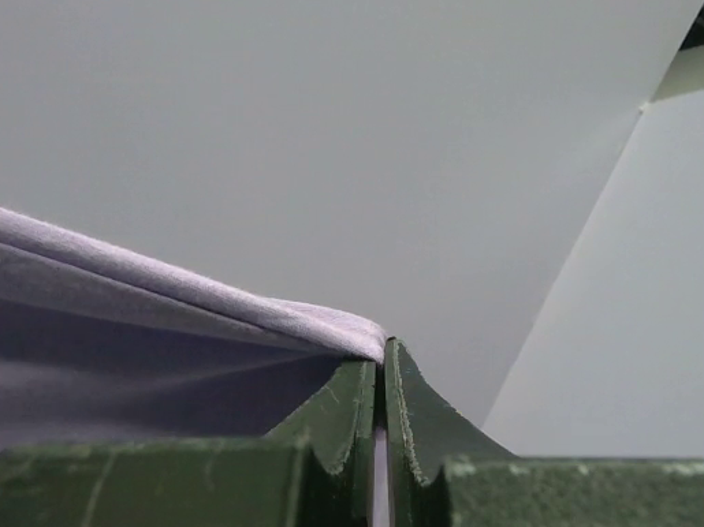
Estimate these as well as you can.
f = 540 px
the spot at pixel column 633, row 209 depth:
0.70 meters
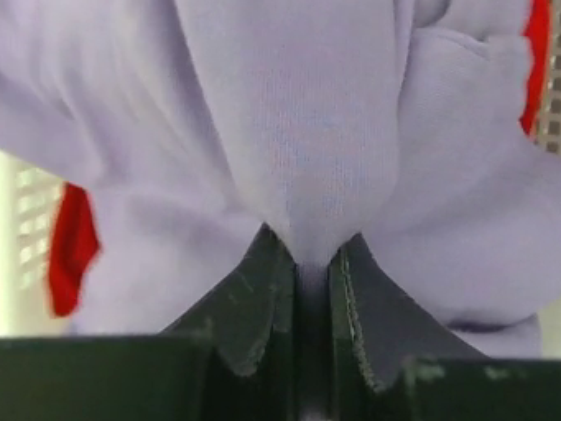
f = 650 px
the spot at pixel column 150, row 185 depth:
0.20 meters
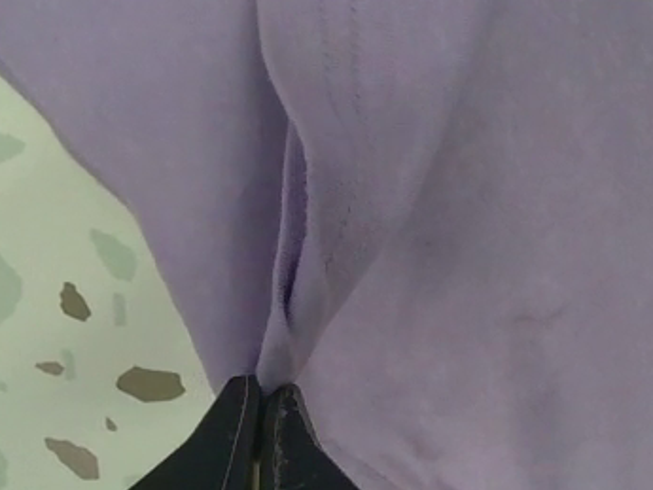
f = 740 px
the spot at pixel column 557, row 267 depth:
0.19 meters
